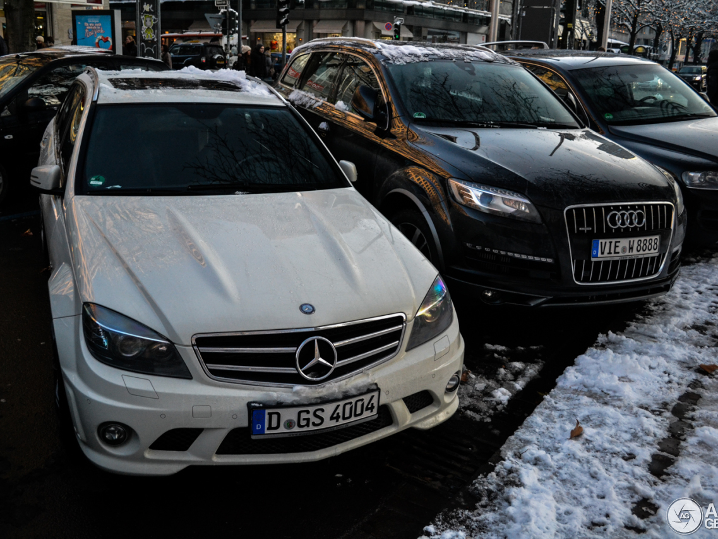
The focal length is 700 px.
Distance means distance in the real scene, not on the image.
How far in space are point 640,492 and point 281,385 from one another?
166 cm

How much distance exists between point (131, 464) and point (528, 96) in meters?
4.52

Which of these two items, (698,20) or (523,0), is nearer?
(523,0)

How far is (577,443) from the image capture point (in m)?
3.43

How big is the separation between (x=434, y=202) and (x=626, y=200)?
3.98ft

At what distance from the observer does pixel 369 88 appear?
5579 millimetres

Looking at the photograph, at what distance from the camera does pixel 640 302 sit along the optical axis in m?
5.56

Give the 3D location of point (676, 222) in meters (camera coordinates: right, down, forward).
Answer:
(2.14, -0.31, 4.75)

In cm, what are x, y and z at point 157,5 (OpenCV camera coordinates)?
(-460, -603, 1606)

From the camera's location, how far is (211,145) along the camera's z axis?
4027mm

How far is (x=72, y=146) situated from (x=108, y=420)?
79.5 inches

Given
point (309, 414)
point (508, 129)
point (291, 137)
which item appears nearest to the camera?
point (309, 414)

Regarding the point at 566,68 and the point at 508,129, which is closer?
the point at 508,129

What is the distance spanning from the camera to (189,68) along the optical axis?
208 inches

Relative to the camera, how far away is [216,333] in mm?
2638

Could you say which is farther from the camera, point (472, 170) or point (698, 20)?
point (698, 20)

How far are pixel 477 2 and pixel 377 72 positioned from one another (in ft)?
190

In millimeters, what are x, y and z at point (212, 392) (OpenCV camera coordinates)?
(-541, 454, 2595)

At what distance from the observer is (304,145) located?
4.28m

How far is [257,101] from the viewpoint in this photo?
4.43 meters

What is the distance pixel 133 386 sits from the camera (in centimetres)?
258

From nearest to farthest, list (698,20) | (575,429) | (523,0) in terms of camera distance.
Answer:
(575,429)
(523,0)
(698,20)

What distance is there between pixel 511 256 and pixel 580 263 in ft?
1.43
